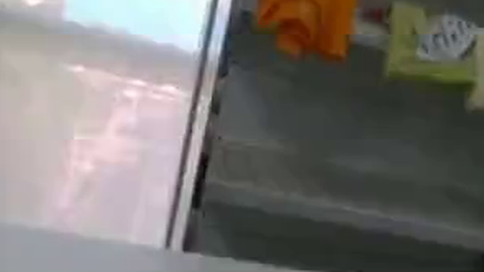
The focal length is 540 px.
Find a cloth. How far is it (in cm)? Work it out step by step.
Position in the image: (307, 2)
Opposite edges: (260, 4), (352, 19)
Size in pixels = √((352 − 260)² + (19 − 4)²) = 93 px
Physical size ≈ 17.6 cm
Distance from the camera = focal length × physical size / size in pixels = 540 × 17.6 / 93 = 102.2 cm
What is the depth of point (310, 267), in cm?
154.3
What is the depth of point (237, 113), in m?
1.409
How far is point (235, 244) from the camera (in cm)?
148.3
